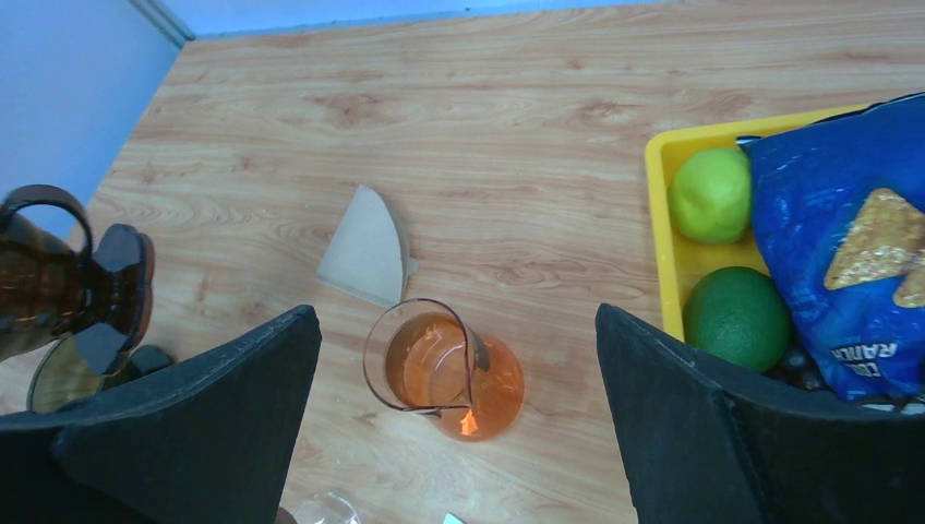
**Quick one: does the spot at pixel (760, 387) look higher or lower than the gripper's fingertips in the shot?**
lower

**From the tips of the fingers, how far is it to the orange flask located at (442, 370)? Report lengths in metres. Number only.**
0.221

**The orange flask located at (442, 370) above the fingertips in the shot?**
no

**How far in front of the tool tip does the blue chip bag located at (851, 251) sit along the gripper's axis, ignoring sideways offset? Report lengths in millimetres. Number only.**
87

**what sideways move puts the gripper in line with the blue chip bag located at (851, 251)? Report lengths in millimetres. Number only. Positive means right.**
224

